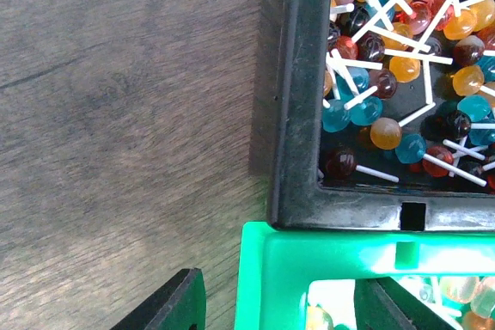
> how far left right up down to get on the green tray seen at (x=281, y=262)
The move is 0.0 centimetres right and 1.7 centimetres up.
> Estimate depth: the green tray seen at (x=281, y=262).
It's 7.9 centimetres away.
